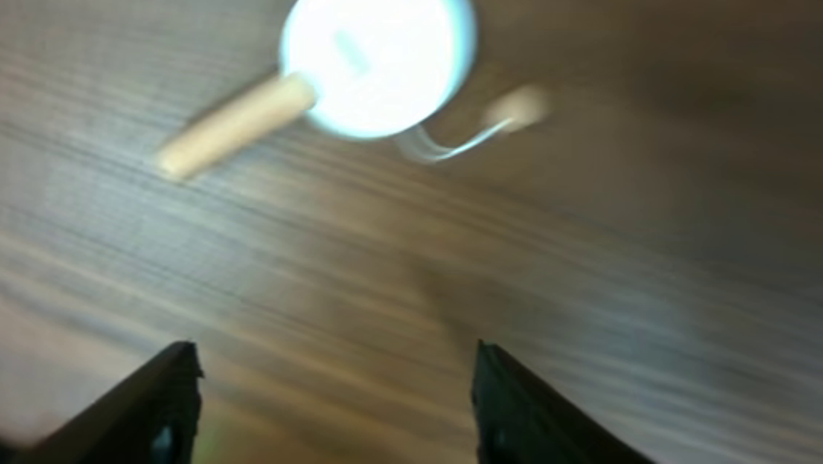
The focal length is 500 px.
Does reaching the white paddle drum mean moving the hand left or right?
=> right
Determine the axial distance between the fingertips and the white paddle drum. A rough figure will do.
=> 0.08 meters
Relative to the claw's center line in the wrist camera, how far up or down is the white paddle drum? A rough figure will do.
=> 0.05 meters up
